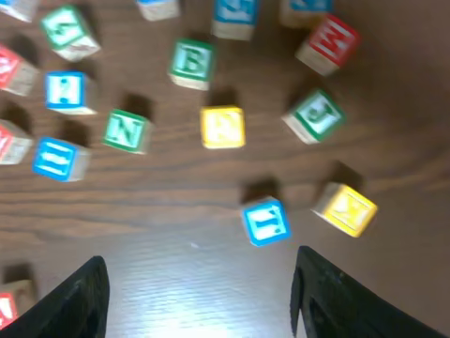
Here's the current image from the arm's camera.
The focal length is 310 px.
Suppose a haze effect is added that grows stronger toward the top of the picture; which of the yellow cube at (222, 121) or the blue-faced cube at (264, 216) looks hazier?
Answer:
the yellow cube
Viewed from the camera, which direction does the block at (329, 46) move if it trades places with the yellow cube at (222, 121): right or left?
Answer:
left
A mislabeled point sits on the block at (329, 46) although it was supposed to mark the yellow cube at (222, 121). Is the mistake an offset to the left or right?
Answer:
right
